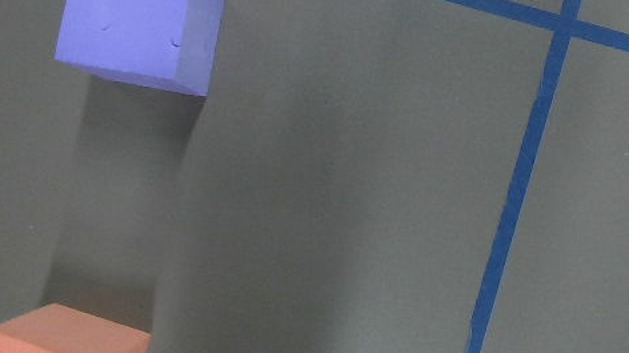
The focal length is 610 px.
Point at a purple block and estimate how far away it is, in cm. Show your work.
Pixel: (141, 13)
Edges: (65, 5), (216, 33)
Span in pixels = √((216 - 65)² + (33 - 5)²) = 154 px
Real span ≈ 7.9 cm
Depth = focal length × real span / span in pixels = 610 × 7.9 / 154 = 31.3 cm
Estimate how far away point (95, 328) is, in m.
0.339
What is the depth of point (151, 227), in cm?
35.7
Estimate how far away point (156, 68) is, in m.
0.301
